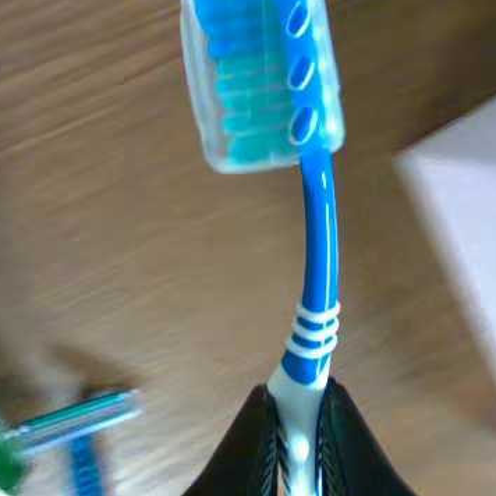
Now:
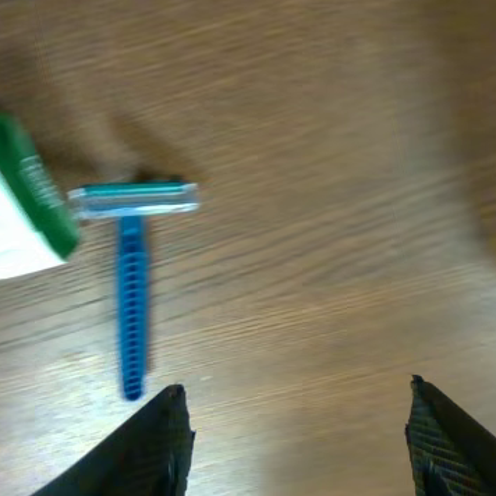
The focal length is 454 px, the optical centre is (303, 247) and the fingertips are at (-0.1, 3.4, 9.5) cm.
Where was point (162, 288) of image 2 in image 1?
[120, 492]
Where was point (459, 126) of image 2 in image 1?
[368, 287]
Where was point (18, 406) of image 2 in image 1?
out of view
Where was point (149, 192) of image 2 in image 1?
[94, 410]
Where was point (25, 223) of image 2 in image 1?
out of view
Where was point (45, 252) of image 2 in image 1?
out of view
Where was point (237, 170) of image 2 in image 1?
[174, 368]
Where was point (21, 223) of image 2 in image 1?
out of view
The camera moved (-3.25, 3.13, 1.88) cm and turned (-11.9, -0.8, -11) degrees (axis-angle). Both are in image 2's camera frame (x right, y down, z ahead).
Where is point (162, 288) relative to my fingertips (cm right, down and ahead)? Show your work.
In image 1: (120, 492)
Lens distortion: small
Without the rotation = (120, 492) rotated by (11.9, 0.8, 11) degrees = (109, 346)
Disparity in y = 346 - 288 = 58 px
Pixels from centre = 346 - 247 = 99 px
Depth = (focal length * move down - pixels from centre * move ahead) / disparity = (454 * 3.13 - 99 * 1.88) / 58 = (1421.02 - 186.12) / 58 = 1234.9 / 58 = 21.3 cm
Right of the camera = (x - centre x) * depth / focal length = (162 - 303) * 21.3 / 454 = -6.6 cm
Down from the camera = (y - centre y) * depth / focal length = (288 - 247) * 21.3 / 454 = 1.9 cm
From the fingertips = (right, down, depth) - fingertips = (-6.6, 1.9, 21.3) - (-0.1, 3.4, 9.5) = (-6.5, -1.5, 11.8) cm
Between the fingers? no
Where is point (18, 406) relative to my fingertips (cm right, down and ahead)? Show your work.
In image 1: out of view, so can't triangulate
Depth: about 23.0 cm
Right of the camera: about -14.6 cm
Down from the camera: about 8.1 cm
From the fingertips = (right, down, depth) - fingertips = (-14.6, 8.1, 23.0) - (-0.1, 3.4, 9.5) = (-14.5, 4.7, 13.5) cm
Between the fingers? no
